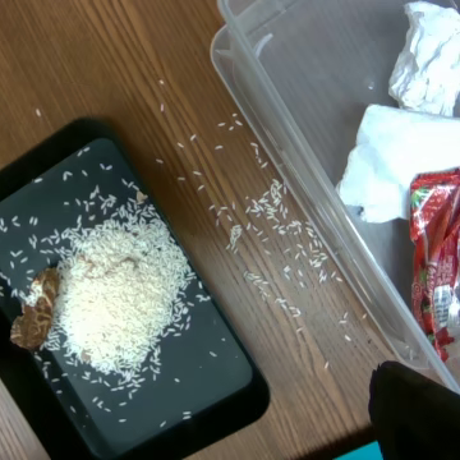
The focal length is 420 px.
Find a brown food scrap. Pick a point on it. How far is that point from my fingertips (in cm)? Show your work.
Where the fingertips would meet: at (171, 378), depth ≈ 9.5 cm
Brown food scrap: at (33, 323), depth ≈ 34.8 cm
Ahead = object depth - fingertip depth = 34.8 - 9.5 = 25.3 cm
Right of the fingertips ≈ -11.8 cm
Down from the fingertips ≈ 4.3 cm
Straight-line distance = √(ahead² + right² + down²) = √(25.3² + (-11.8)² + 4.3²) = 28.2 cm
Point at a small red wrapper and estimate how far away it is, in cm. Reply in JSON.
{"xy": [447, 193], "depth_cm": 29.5}
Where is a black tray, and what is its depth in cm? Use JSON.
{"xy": [217, 390], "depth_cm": 36.0}
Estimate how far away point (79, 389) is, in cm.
37.2
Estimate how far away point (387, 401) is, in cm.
8.9
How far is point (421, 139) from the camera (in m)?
0.29
